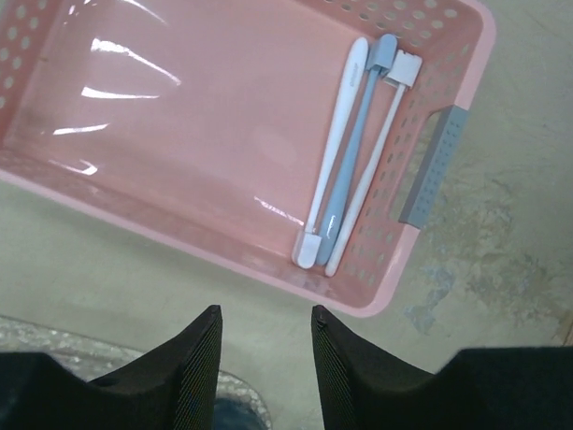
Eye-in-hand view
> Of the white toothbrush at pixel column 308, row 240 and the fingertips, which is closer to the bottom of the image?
The fingertips
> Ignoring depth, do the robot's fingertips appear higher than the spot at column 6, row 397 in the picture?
Yep
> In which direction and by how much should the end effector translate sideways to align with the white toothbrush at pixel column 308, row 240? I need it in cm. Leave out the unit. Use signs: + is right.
3.0
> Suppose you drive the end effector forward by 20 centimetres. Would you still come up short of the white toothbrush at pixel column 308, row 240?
Nope
